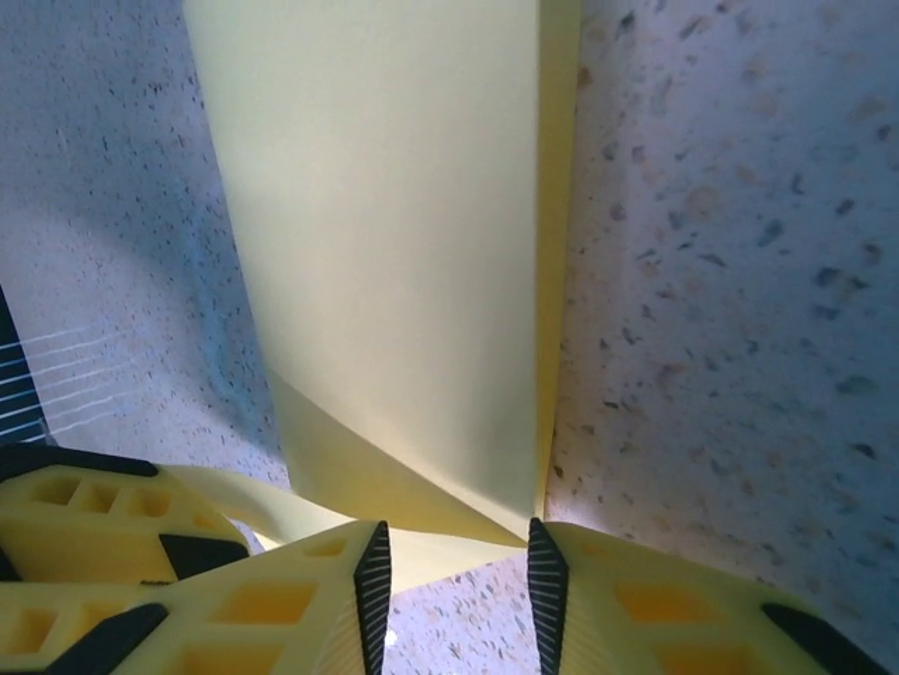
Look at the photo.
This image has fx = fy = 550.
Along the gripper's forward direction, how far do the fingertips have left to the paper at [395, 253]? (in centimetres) 3.4 centimetres
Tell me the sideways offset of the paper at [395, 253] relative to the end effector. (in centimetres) left: 1.2 centimetres
